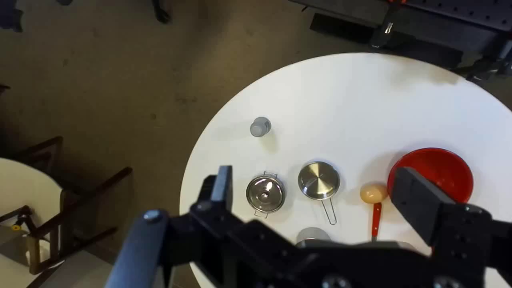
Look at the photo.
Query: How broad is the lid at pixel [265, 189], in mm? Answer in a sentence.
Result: The true width of the lid at pixel [265, 189] is 100 mm.
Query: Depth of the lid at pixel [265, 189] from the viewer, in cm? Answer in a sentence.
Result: The lid at pixel [265, 189] lies at roughly 74.7 cm from the camera.
